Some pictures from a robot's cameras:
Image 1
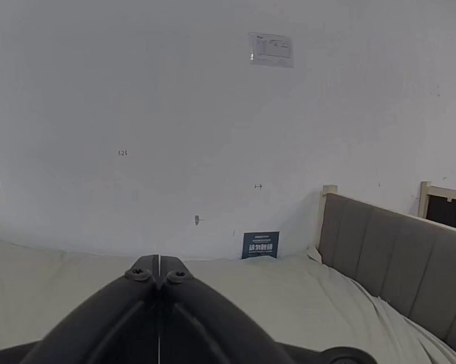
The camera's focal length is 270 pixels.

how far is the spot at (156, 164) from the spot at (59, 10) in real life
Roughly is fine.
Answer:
89 cm
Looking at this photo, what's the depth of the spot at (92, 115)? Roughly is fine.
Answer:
104 cm
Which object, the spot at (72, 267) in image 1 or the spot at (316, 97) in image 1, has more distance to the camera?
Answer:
The spot at (316, 97) in image 1
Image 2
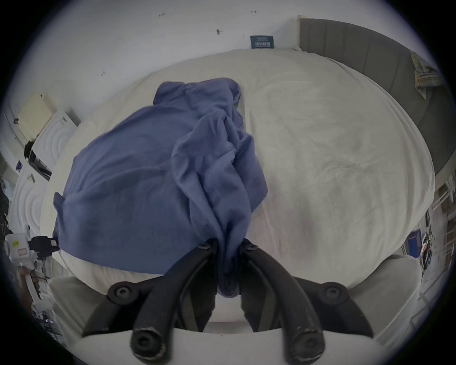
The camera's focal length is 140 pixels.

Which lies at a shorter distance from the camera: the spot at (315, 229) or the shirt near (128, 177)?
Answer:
The spot at (315, 229)
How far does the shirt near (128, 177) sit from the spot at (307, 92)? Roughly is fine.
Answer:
39 cm
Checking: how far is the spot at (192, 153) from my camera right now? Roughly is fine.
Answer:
16 cm
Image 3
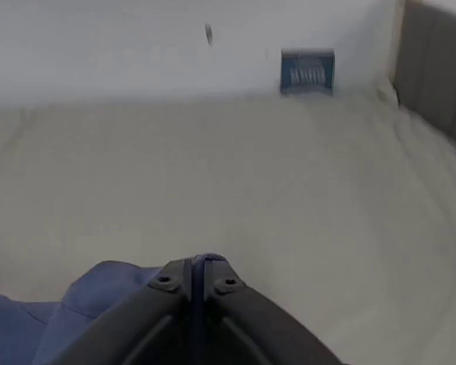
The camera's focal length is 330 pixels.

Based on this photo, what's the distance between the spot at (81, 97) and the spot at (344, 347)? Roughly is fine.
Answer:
97 cm
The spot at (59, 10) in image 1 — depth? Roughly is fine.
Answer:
92 cm
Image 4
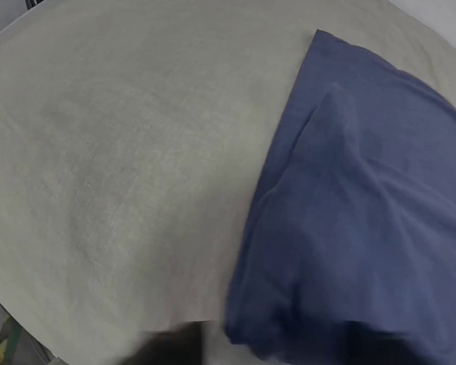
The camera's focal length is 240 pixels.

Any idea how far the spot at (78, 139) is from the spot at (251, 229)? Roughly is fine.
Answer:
15 cm
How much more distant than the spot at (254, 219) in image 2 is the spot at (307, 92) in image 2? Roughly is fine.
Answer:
9 cm
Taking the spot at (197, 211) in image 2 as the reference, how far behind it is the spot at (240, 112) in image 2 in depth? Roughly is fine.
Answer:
8 cm
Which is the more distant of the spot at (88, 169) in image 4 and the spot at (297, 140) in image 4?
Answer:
The spot at (297, 140) in image 4
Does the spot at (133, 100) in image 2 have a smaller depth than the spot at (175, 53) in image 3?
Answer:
Yes
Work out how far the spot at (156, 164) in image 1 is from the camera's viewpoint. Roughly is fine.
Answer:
113 cm
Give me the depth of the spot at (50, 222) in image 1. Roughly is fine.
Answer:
105 cm
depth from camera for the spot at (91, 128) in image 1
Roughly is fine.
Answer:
105 cm
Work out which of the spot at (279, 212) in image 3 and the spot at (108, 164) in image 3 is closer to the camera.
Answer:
The spot at (279, 212) in image 3
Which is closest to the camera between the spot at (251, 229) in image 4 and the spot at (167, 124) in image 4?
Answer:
The spot at (251, 229) in image 4
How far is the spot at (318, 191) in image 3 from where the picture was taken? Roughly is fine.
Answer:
60 cm
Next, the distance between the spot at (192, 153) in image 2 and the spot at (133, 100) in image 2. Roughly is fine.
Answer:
48 cm
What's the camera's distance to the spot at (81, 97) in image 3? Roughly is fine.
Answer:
96 cm
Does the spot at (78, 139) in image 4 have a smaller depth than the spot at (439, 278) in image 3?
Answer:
Yes
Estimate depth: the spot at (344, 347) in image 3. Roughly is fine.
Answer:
38 cm
